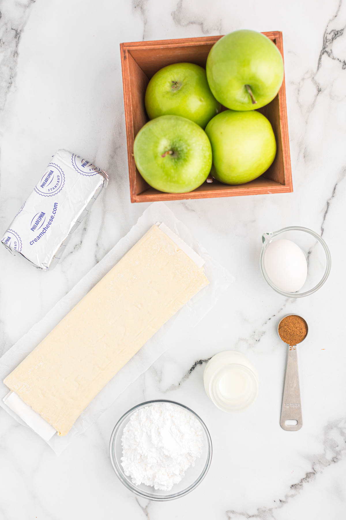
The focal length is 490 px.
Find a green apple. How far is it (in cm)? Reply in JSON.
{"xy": [245, 70], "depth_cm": 40.8}
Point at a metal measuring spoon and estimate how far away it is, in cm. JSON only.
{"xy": [292, 388], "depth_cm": 54.3}
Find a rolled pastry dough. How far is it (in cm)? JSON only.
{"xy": [106, 328], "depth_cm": 53.0}
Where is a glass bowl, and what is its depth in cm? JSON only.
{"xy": [150, 491], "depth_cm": 52.9}
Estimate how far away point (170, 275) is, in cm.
52.5
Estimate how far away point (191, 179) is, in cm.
43.0
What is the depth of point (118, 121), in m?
0.538
